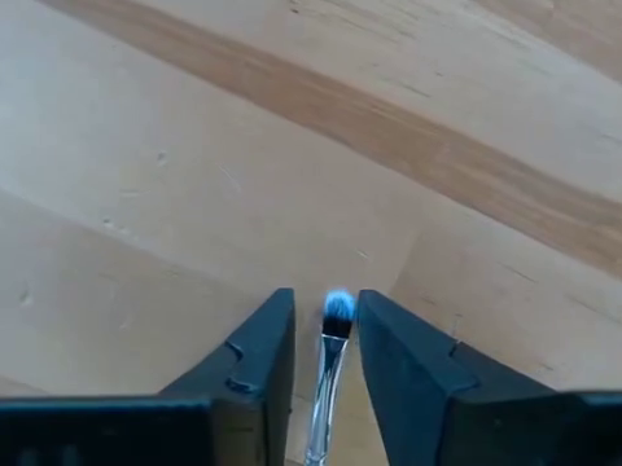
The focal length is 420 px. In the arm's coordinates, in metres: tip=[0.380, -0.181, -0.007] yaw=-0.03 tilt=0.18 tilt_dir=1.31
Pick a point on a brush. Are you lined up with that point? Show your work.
Brush: pixel (338, 310)
Spot straight below the gripper: (333, 307)
Gap right in the image ~ 0.001 m
Gap up in the image ~ 0.001 m
Image right, in the arm's axes = (cos(yaw), sin(yaw)) = (cos(-0.03), sin(-0.03)) = (1.000, -0.030)
Image up, in the arm's axes = (-sin(yaw), cos(yaw)) = (0.030, 1.000)
Move = gap right * image right + gap up * image up = 0.001 * (1.000, -0.030) + 0.001 * (0.030, 1.000) = (0.001, 0.001) m
Goal = tip + move = (0.380, -0.181) + (0.001, 0.001) = (0.381, -0.180) m
Distance to move = sqrt(0.001**2 + 0.001**2) = 0.001 m
Lined up (within 0.02 m)? 0.001 < 0.02, so yes
